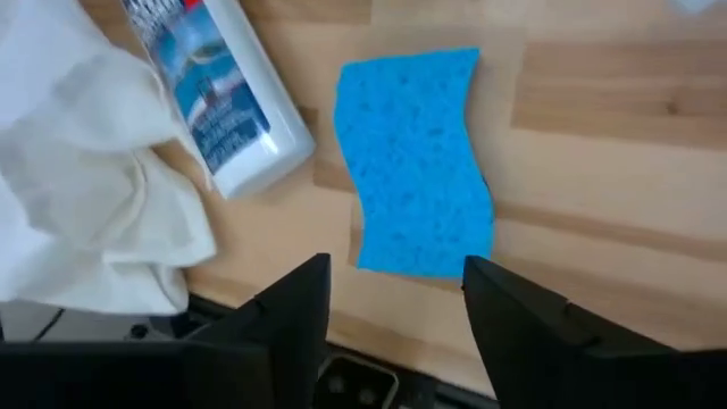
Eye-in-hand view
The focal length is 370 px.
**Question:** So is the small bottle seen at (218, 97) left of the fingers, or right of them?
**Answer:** Left, I think.

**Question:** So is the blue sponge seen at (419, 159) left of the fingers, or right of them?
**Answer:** Right, I think.

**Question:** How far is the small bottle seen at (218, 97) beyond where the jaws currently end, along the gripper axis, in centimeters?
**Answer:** About 9.7 cm along the axis.

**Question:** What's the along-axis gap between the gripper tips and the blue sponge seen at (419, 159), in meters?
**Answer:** Something like 0.075 m.

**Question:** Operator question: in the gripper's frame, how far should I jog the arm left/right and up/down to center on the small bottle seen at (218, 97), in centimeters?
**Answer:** It's 8.4 cm to the left and 4.2 cm up in the gripper's frame.

